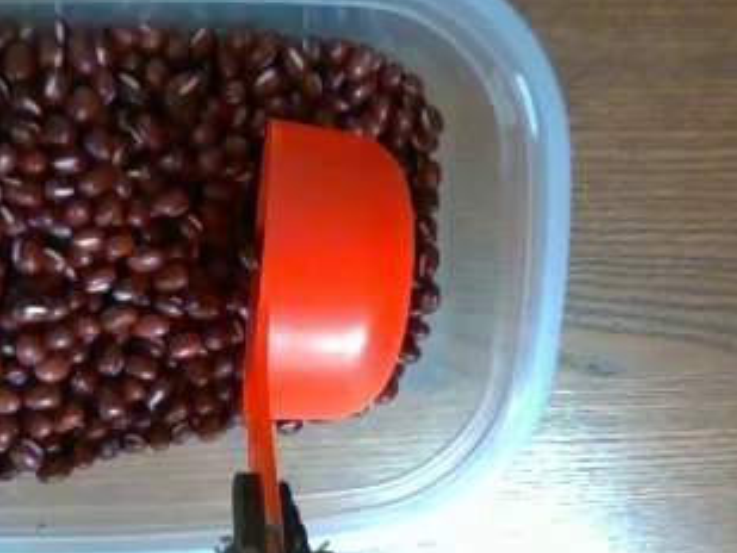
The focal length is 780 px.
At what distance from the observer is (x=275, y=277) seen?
14.6 cm

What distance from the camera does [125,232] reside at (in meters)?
0.154

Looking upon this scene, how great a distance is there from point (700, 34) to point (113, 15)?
0.520 ft

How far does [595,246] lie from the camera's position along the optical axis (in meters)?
0.230

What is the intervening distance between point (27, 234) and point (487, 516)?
0.166 m

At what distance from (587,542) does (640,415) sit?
0.045 m

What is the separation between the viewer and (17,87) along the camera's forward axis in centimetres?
14.2

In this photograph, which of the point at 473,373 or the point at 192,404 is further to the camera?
the point at 473,373

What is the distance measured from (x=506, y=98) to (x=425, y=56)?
29 mm

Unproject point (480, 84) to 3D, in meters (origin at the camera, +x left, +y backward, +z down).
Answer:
(-0.021, -0.149, -0.036)

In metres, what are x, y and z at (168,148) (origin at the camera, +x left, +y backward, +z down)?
(0.041, -0.156, -0.026)

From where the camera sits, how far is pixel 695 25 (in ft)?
0.724

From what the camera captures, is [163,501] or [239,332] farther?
[163,501]

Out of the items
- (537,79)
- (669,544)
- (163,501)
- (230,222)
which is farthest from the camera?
(669,544)

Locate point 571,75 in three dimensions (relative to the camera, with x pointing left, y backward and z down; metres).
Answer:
(-0.054, -0.218, -0.055)

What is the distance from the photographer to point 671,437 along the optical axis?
249mm

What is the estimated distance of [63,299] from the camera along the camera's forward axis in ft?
0.498

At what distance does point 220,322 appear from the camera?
0.542 ft

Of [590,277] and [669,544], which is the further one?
[669,544]

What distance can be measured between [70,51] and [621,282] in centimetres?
16.4

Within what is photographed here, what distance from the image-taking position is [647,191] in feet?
0.752

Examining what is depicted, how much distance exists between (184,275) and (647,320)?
14.5cm

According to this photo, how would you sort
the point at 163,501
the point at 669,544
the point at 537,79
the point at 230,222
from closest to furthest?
the point at 537,79 → the point at 230,222 → the point at 163,501 → the point at 669,544
